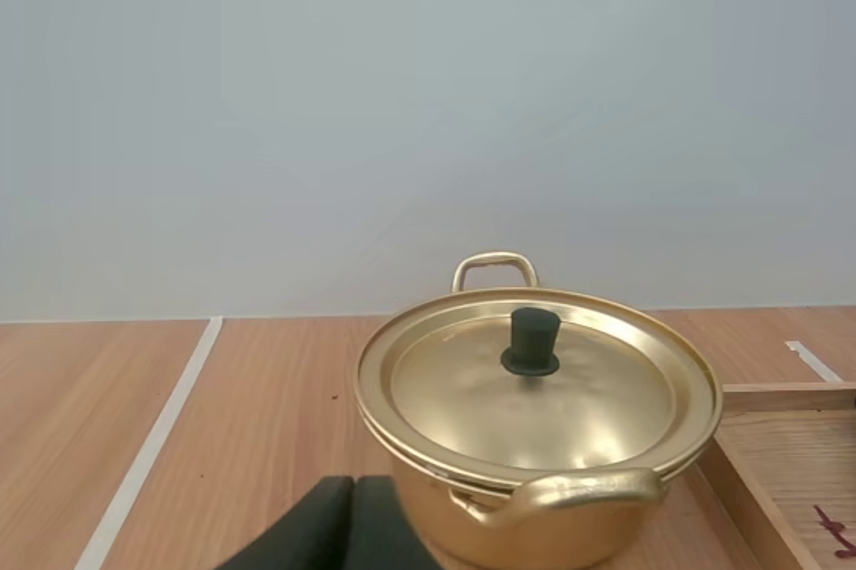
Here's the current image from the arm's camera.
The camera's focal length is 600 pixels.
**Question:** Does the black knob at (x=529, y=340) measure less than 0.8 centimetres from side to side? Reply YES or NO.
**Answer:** NO

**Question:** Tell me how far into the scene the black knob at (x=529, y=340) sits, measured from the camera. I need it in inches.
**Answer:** about 11 inches

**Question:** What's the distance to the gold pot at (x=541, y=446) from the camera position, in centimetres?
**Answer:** about 25 centimetres

